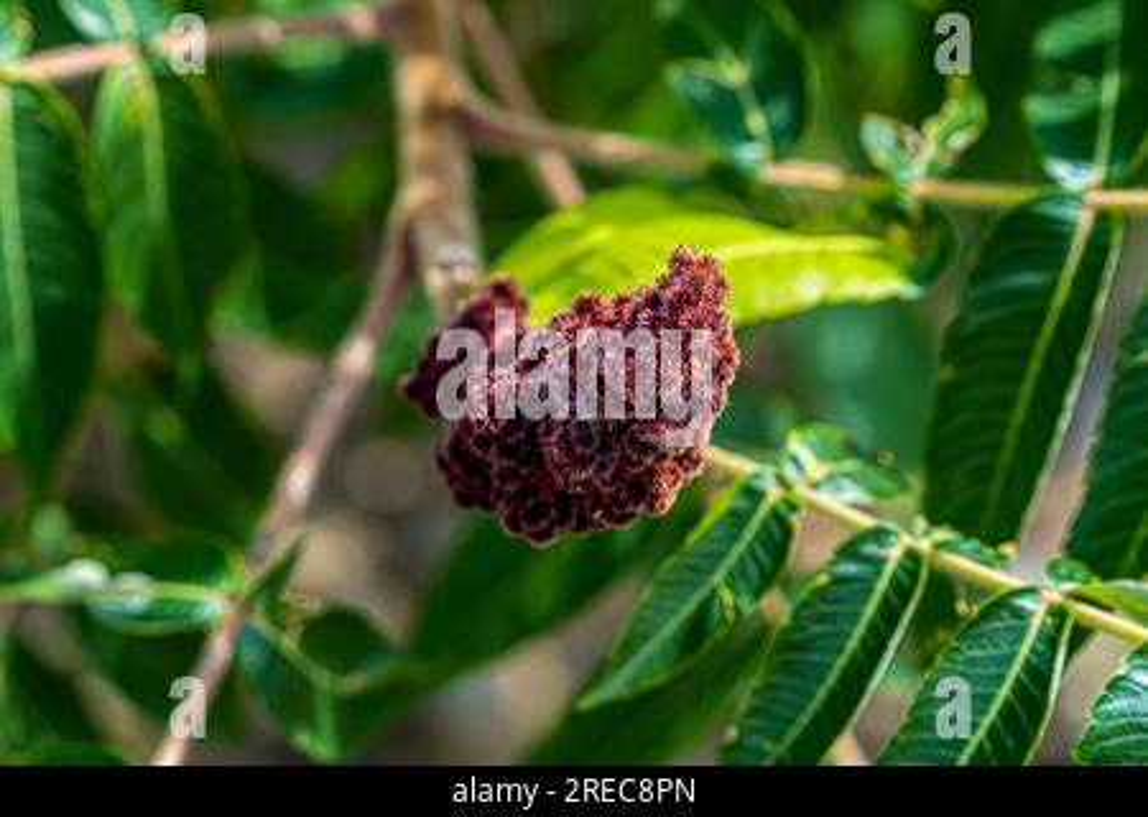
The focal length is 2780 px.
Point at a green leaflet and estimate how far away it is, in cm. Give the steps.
Location: (738, 243)
Endpoints: (508, 248), (912, 274)
Apparent size = √((912 − 508)² + (274 − 248)²) = 405 px
Physical size ≈ 7.6 cm
Depth = focal length × physical size / apparent size = 2780 × 7.6 / 405 = 52.2 cm
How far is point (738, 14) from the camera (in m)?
0.605
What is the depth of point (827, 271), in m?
0.527
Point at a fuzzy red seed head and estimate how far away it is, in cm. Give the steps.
Location: (572, 445)
Endpoints: (460, 501), (728, 294)
Apparent size = √((728 − 460)² + (501 − 294)²) = 339 px
Physical size ≈ 5.6 cm
Depth = focal length × physical size / apparent size = 2780 × 5.6 / 339 = 45.9 cm
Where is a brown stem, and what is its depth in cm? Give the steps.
Location: (307, 458)
Endpoints: (164, 764), (404, 213)
Apparent size = √((404 − 164)² + (764 − 213)²) = 601 px
Physical size ≈ 12.7 cm
Depth = focal length × physical size / apparent size = 2780 × 12.7 / 601 = 58.7 cm
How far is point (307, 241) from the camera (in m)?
0.723
